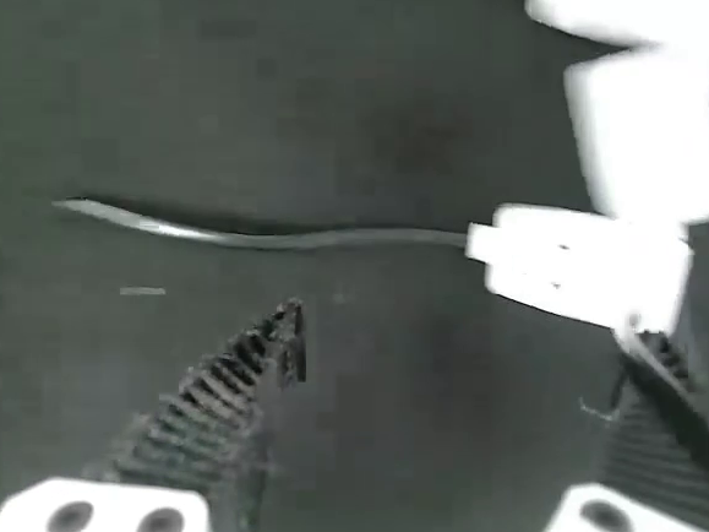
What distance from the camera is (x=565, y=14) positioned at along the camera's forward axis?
17.4cm

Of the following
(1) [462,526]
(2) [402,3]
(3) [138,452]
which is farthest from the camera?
(1) [462,526]

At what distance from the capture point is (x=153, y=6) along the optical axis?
15.6 centimetres

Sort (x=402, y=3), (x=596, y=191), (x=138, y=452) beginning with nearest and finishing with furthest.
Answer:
(x=138, y=452), (x=402, y=3), (x=596, y=191)

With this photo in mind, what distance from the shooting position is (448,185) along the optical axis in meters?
0.177

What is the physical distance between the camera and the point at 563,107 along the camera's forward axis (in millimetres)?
175

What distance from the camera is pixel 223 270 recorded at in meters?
0.175

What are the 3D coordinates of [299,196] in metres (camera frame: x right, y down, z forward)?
(-0.017, -0.022, 0.172)

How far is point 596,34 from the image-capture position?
0.178 metres

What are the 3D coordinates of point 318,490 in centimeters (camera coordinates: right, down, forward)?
(-1.2, 7.8, 19.6)

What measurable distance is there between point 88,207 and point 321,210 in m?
0.070

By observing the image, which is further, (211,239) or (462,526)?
(462,526)

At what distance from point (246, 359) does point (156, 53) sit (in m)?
0.103

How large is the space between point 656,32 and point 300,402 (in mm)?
165

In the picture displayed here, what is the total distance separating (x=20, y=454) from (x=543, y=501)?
0.179 metres

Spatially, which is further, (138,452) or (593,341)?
(593,341)

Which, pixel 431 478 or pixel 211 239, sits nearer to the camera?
pixel 211 239

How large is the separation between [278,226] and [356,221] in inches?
0.98

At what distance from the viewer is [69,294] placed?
172 millimetres

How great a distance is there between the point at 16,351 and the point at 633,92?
20.8 cm

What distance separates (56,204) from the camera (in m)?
0.165

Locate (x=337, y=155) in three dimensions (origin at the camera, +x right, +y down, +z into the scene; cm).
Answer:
(-0.5, -3.4, 17.1)

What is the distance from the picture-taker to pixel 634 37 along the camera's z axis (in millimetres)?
177
